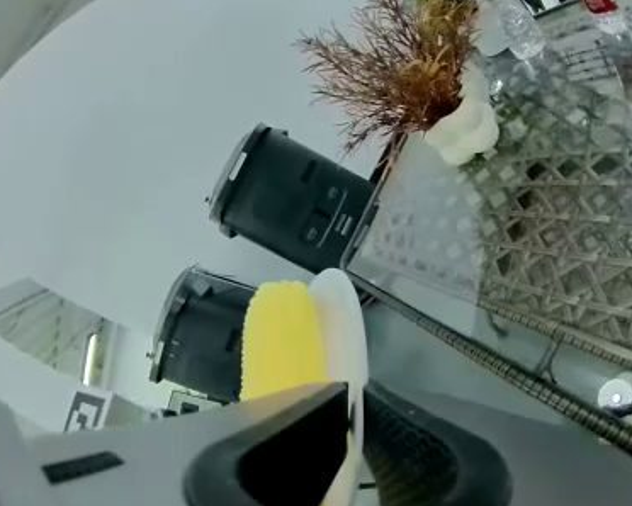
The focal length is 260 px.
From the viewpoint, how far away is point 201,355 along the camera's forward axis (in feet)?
3.857

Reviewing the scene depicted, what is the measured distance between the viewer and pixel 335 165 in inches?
50.98

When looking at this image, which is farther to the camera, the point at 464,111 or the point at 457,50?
the point at 464,111

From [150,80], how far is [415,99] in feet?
6.587

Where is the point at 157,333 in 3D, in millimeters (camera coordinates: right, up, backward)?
(-786, -382, -1163)

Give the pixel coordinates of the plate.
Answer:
[344,318]

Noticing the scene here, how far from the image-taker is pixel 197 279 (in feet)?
4.278

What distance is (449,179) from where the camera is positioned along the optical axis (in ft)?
1.217

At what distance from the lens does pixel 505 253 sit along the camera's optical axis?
0.763ft

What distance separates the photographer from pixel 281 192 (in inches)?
48.45

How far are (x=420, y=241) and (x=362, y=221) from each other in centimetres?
20.7

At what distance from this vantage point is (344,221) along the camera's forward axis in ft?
4.280

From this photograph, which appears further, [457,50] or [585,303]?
[457,50]

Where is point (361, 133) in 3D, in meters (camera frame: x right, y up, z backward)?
(0.059, 0.169, -0.340)

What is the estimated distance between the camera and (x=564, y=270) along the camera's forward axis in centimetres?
16.6

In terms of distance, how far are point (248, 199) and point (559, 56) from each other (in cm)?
118.9

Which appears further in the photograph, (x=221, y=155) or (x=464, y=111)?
(x=221, y=155)

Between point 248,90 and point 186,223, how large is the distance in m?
0.983
